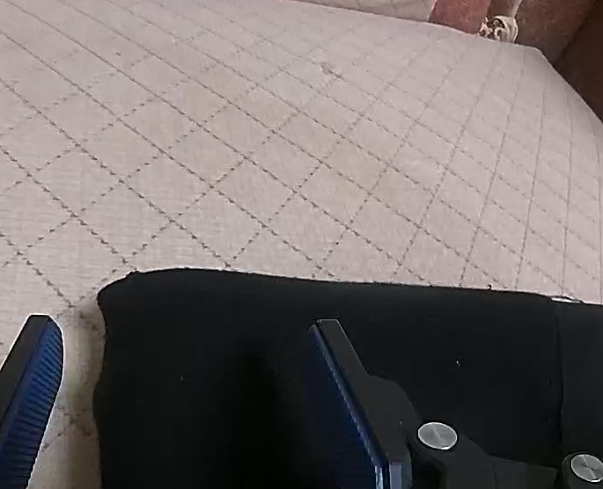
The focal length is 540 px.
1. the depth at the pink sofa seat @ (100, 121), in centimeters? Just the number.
27.7
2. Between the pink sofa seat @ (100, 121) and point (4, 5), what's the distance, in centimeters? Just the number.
17.0
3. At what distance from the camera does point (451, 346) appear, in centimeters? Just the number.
17.2
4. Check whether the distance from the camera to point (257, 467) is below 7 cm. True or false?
False
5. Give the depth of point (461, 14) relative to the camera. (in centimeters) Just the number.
59.8
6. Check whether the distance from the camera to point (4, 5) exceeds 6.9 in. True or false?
True
